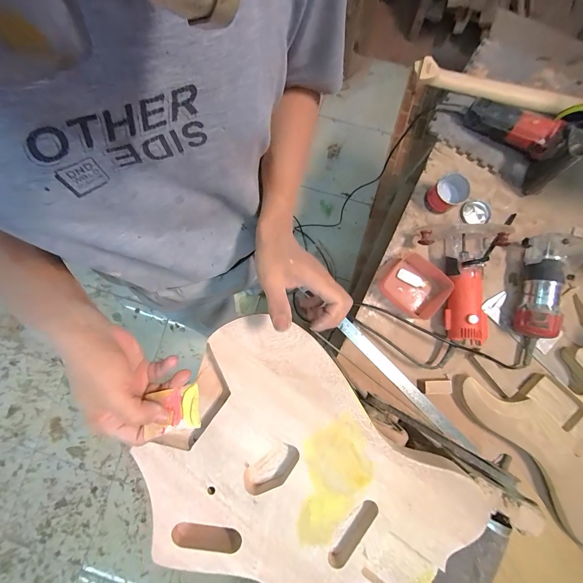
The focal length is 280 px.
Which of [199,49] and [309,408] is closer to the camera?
[199,49]

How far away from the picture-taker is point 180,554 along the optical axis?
315 mm

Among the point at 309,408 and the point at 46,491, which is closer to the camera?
the point at 309,408

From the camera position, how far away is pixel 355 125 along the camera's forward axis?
4.799 ft

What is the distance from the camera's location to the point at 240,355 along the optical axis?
0.343 metres

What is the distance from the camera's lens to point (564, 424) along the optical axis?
0.584 metres

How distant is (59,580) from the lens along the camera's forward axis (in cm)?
119.4

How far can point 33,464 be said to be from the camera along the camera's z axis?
126.4 centimetres

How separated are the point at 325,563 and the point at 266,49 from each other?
503 mm

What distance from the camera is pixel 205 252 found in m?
0.366

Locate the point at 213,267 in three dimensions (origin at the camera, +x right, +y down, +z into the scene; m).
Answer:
(-0.108, -0.033, 0.390)

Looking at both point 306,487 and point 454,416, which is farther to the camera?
point 454,416

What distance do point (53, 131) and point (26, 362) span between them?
1667 millimetres

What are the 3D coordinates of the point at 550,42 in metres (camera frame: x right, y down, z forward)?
(0.969, -0.931, 1.059)

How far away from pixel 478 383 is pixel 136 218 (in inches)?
27.23

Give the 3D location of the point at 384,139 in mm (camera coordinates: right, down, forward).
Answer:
(459, -748, 1397)

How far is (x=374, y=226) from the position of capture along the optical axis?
1.363 meters

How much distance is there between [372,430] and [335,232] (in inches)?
45.35

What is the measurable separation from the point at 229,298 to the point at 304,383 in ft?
1.059

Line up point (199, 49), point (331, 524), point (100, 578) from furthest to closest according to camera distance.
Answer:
point (100, 578), point (331, 524), point (199, 49)

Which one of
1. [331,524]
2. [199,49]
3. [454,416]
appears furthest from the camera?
[454,416]

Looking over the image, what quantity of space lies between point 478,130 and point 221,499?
0.863m

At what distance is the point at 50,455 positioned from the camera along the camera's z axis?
1.276 metres
